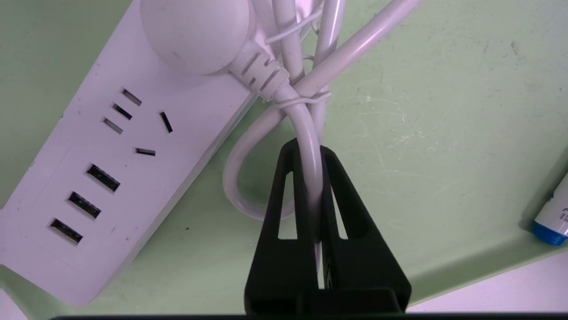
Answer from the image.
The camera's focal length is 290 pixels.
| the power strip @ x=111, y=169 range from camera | 10.1 cm |
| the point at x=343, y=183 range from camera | 9.8 cm |
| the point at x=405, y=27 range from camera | 12.7 cm |
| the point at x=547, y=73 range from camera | 13.8 cm |
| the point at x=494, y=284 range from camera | 17.4 cm |
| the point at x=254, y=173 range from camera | 14.0 cm |
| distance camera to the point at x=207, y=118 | 9.2 cm |
